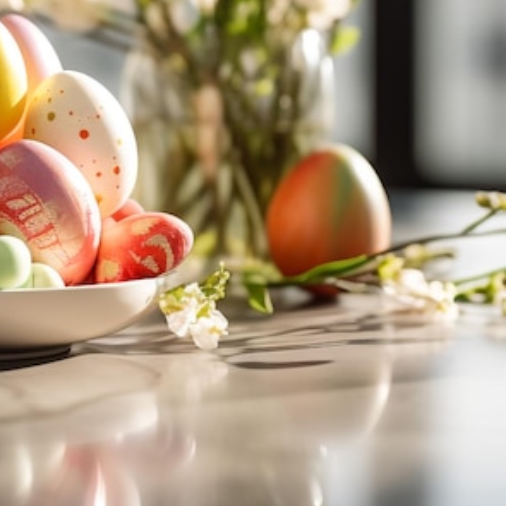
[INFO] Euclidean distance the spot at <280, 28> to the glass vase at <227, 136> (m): 0.06
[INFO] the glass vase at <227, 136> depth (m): 1.22
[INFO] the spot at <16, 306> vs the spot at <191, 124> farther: spot at <191, 124>
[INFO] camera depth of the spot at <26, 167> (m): 0.98
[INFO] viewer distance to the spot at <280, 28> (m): 1.22
